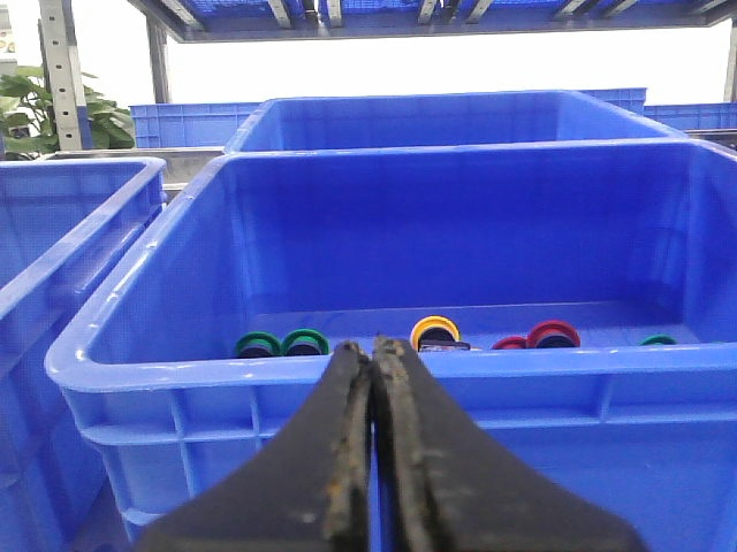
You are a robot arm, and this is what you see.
The distance from the camera to point 495,385 is 21.0 cm.
Comparing point 217,340 with point 530,462, the nearer to the camera is point 530,462.
Point 78,392 has a depth from the camera of 20.9 cm.
Point 597,330 sits 51.2 cm from the camera.
In the real scene, point 495,385 and point 78,392 are separated by 15.3 cm, point to point.
In camera coordinates, point 605,156 has a depth of 49.2 cm.
Looking through the camera, point 698,426 is about 22.5 cm away.
From point 698,426 to point 217,340 it is 31.2 cm.
